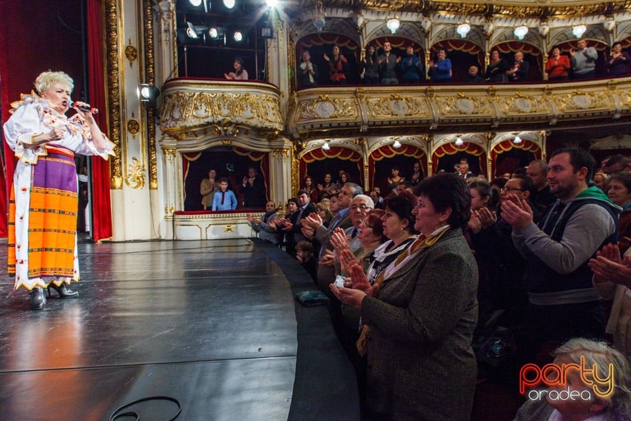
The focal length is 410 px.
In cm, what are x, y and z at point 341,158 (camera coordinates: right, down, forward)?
(71, -143, 1126)

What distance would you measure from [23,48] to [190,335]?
30.5ft

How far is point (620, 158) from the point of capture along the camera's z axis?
338 centimetres

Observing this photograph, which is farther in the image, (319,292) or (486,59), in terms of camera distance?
(486,59)

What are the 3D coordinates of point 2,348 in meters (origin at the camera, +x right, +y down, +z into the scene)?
(-1.69, 0.74, 2.22)

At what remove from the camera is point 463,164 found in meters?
7.79

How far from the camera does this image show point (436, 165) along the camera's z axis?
11.4m

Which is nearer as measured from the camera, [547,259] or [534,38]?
[547,259]

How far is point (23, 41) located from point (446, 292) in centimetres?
1058

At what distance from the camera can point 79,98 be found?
31.6 feet

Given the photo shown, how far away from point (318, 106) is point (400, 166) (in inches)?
140

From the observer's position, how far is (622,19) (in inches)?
475

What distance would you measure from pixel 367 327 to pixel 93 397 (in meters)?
1.14

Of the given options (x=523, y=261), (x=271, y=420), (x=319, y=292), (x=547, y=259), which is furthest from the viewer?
(x=319, y=292)

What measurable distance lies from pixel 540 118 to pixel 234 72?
8.17m

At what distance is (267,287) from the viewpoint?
3551 mm

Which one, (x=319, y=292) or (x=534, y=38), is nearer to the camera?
(x=319, y=292)

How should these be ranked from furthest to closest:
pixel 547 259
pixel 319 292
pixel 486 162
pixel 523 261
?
pixel 486 162 > pixel 319 292 > pixel 523 261 > pixel 547 259

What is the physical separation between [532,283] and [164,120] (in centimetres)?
890

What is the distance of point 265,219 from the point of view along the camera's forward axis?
25.2ft

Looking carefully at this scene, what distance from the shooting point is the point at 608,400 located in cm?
106

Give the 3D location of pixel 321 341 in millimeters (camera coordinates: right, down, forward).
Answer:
(27, 641, 2010)

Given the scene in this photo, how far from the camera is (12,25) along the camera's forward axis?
8.48 meters
